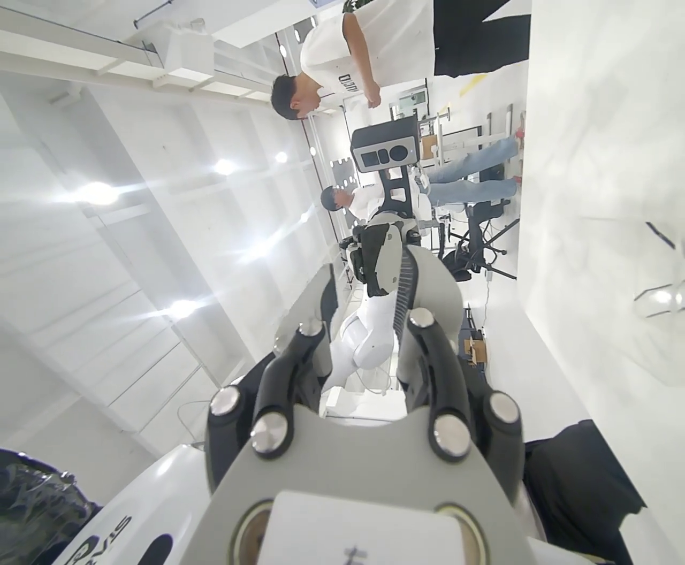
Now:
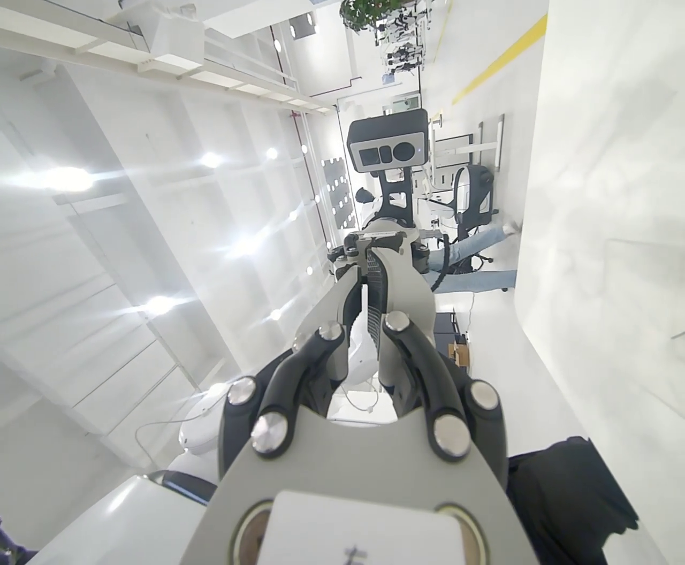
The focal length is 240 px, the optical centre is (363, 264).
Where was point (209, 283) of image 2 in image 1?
[227, 286]
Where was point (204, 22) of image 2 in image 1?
[213, 34]
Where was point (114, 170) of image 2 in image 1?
[136, 183]
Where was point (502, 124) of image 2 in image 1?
[510, 114]
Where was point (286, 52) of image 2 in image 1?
[291, 56]
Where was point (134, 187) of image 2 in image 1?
[154, 198]
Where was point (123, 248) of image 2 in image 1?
[148, 255]
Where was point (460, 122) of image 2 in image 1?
[468, 114]
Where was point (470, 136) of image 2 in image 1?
[478, 128]
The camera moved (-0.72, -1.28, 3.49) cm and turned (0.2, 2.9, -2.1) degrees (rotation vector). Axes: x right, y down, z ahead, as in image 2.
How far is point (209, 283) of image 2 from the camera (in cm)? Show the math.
In image 1: (227, 286)
Lens distortion: small
Without the rotation = (227, 286) rotated by (-0.2, -2.9, 2.1) degrees = (210, 282)
Shift in x = 210 - 209 = 1 px, too small to triangulate
Depth ≈ 429.7 cm
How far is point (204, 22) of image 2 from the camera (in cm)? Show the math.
In image 1: (213, 34)
Lens distortion: small
Without the rotation = (213, 34) rotated by (-0.2, -2.9, 2.1) degrees = (205, 22)
Shift in x = 205 - 204 = 1 px, too small to triangulate
Depth ≈ 396.8 cm
